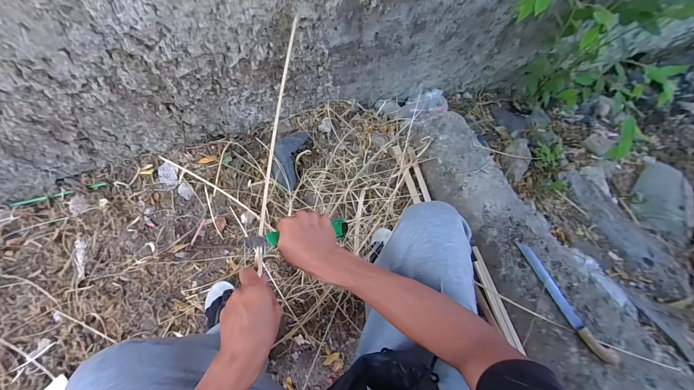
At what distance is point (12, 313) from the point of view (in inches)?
29.45

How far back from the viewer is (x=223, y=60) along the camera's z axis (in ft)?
2.298

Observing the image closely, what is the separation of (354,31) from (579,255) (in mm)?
985

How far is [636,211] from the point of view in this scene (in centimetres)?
118.7

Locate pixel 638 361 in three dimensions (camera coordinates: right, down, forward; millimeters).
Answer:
(697, 398, 697)

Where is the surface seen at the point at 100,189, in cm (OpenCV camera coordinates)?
(-70.5, -1.5, 83.4)

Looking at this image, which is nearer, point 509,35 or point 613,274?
point 613,274

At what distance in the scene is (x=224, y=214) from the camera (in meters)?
0.884

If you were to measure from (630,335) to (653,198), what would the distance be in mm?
851

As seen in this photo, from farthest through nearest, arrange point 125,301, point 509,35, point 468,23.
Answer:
1. point 509,35
2. point 468,23
3. point 125,301

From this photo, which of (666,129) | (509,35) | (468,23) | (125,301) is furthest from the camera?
(666,129)

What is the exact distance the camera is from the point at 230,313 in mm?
373

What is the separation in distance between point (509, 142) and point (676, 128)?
152.8 cm

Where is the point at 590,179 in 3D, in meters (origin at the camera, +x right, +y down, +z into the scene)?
(1.020, -0.064, 1.220)

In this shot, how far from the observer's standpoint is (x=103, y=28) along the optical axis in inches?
21.53

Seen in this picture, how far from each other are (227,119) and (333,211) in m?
0.418

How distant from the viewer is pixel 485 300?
785 mm

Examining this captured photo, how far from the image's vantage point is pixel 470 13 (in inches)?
35.72

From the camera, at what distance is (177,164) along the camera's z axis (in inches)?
33.46

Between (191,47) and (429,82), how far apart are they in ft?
2.735

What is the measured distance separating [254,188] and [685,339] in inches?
55.74

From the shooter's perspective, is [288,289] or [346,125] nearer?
[288,289]
